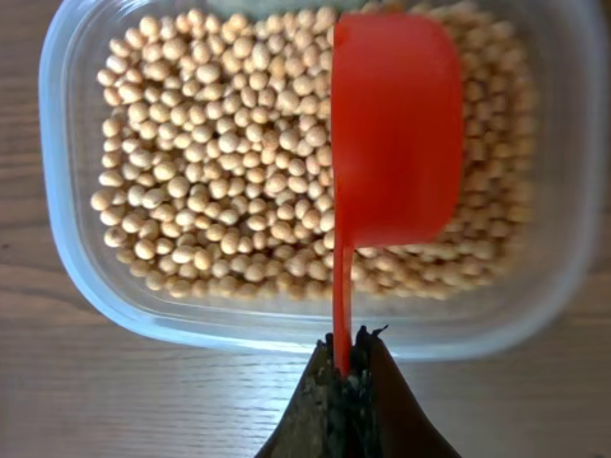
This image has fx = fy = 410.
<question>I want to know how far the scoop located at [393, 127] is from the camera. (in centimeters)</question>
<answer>roughly 9.7 cm</answer>
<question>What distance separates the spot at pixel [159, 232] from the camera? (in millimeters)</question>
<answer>roughly 145 mm</answer>
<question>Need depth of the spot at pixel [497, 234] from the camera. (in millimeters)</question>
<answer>roughly 126 mm</answer>
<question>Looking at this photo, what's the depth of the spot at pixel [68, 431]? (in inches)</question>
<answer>roughly 9.5 in</answer>
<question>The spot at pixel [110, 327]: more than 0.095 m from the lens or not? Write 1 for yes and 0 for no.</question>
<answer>1</answer>
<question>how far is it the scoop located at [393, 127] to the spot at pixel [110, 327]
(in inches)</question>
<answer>roughly 7.6 in</answer>
